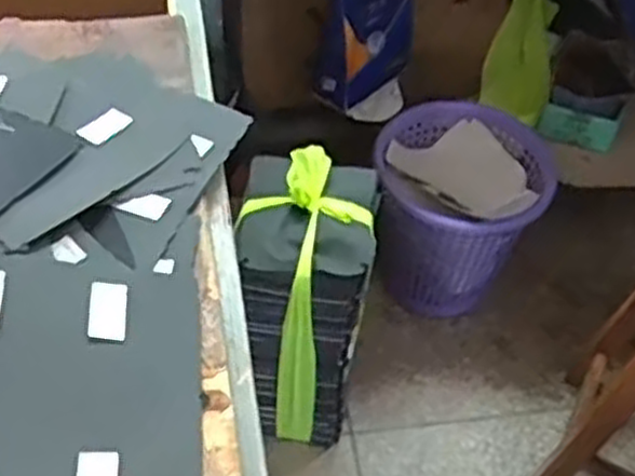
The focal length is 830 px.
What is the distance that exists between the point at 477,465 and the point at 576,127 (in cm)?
65.1

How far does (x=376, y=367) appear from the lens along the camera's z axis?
1434 mm

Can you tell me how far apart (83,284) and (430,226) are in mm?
908

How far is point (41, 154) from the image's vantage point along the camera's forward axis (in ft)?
1.843

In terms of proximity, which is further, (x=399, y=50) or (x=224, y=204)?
(x=399, y=50)

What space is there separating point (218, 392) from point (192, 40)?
0.349 meters

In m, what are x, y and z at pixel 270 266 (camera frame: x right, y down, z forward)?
(-0.058, 0.034, 1.015)

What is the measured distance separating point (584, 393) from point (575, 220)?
367 mm

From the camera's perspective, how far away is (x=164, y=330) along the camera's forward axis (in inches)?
18.86

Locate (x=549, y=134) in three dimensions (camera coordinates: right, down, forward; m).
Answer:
(0.434, -0.194, 1.582)

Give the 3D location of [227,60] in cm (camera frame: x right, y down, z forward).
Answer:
(-16.0, -31.4, 148.6)

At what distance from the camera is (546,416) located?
1378 millimetres

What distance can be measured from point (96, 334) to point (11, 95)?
0.776 feet

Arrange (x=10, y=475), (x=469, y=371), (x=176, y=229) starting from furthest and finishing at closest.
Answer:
1. (x=469, y=371)
2. (x=176, y=229)
3. (x=10, y=475)

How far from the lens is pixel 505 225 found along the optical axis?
1.269 metres

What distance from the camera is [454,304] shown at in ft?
4.890

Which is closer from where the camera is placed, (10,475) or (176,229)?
(10,475)

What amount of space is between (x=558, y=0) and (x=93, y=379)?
1.752m

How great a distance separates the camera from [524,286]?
5.252 feet

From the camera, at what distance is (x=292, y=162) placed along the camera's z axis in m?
1.105

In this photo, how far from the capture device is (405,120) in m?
1.516

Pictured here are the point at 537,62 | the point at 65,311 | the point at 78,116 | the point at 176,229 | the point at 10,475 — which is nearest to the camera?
the point at 10,475
